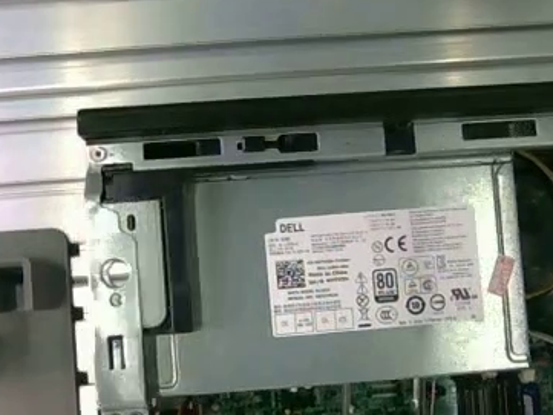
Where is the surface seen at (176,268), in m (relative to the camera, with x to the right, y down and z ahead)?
(-0.034, 0.021, 0.207)

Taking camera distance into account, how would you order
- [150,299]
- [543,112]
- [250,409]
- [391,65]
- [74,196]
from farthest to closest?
[391,65], [74,196], [250,409], [543,112], [150,299]

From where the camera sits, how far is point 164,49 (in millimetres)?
392

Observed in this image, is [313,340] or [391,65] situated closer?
[313,340]

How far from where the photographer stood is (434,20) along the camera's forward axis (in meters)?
0.408

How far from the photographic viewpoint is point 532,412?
0.336 meters

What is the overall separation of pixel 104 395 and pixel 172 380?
25 millimetres

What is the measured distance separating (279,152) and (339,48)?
206 millimetres

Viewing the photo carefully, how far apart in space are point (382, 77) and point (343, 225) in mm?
204

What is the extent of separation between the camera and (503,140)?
0.730 ft

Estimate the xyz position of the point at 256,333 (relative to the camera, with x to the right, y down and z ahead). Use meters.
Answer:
(-0.007, 0.045, 0.215)

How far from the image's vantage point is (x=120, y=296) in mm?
201

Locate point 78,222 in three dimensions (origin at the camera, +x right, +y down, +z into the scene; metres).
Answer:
(-0.123, 0.010, 0.372)

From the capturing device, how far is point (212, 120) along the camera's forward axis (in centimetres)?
21.2

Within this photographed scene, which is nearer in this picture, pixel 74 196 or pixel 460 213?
pixel 460 213

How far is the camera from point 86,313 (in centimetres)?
36.5

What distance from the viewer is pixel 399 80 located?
40.1 centimetres

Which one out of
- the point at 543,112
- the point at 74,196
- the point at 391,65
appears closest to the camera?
the point at 543,112

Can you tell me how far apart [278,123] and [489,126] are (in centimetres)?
7.5

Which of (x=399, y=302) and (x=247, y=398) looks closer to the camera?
(x=399, y=302)

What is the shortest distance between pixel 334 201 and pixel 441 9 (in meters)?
0.240

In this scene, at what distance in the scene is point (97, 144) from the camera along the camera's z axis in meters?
0.211

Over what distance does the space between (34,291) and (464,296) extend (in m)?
0.227
